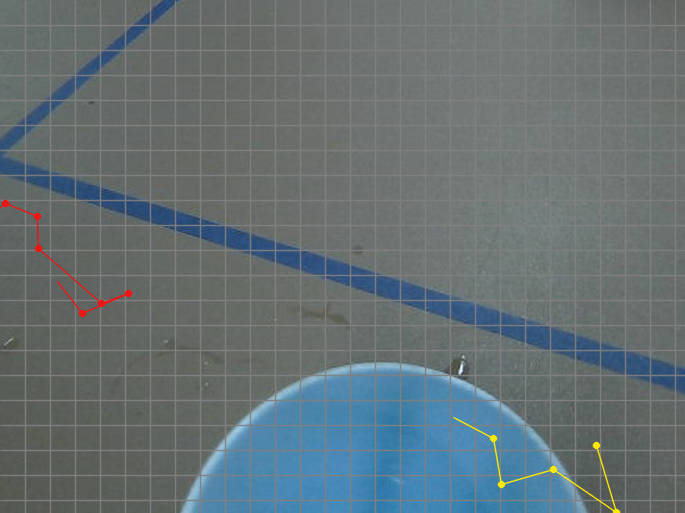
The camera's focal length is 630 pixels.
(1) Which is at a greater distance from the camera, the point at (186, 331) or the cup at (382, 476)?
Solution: the point at (186, 331)
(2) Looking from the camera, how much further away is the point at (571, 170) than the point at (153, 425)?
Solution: approximately 7.3 cm
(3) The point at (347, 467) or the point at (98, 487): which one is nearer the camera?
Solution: the point at (347, 467)
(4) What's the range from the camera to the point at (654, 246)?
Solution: approximately 26.4 cm
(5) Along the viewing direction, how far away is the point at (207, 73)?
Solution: approximately 34.8 cm
